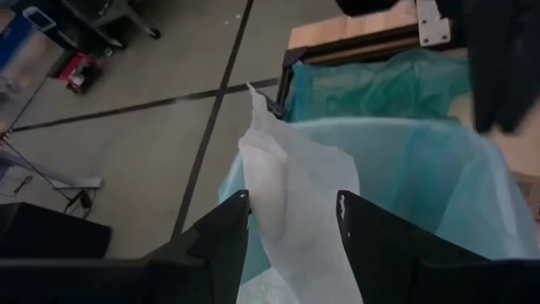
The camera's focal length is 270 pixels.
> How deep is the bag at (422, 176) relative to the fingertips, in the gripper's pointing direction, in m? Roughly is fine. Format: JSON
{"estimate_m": 0.08}
